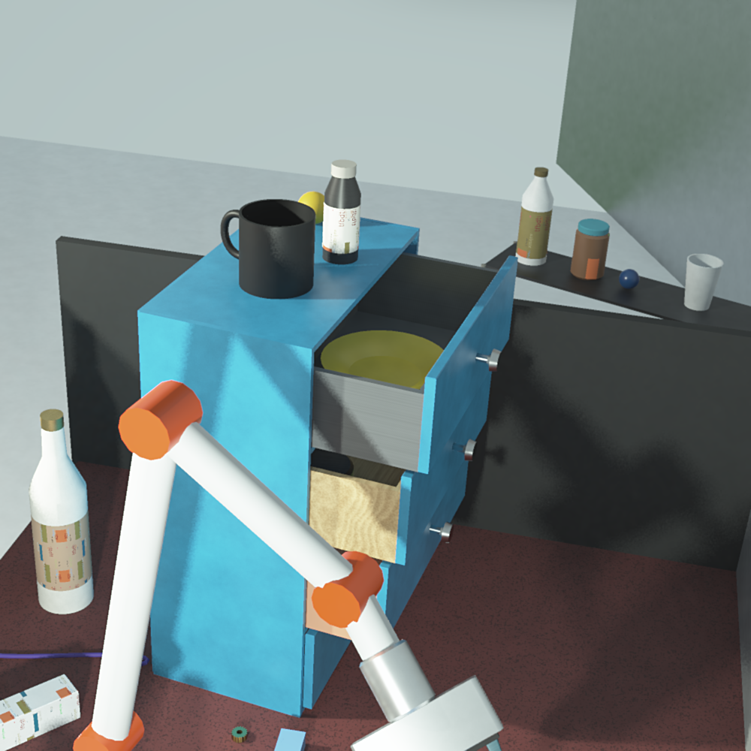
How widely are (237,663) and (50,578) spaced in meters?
0.31

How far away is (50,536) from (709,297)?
4.947 ft

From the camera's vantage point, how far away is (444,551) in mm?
1961

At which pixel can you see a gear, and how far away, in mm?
[239, 734], 1591 mm

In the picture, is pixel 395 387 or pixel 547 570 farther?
pixel 547 570

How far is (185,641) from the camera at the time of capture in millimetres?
1644

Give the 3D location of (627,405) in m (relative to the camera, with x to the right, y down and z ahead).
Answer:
(0.367, 0.043, 1.863)

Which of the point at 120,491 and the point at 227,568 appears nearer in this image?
the point at 227,568

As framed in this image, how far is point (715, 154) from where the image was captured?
4.78 meters

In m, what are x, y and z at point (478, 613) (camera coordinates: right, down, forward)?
(0.147, 0.342, 1.835)

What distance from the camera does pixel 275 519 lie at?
4.027 feet

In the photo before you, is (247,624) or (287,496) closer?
(287,496)

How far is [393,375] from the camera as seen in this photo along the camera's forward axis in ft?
5.24

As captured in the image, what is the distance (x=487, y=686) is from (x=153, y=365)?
63.3 cm

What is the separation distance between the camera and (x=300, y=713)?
1635 millimetres

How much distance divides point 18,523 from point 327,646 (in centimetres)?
205.0

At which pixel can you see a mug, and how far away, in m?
(273, 248), 1.452 m

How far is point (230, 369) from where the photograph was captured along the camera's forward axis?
4.681 ft

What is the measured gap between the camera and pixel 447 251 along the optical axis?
5277mm
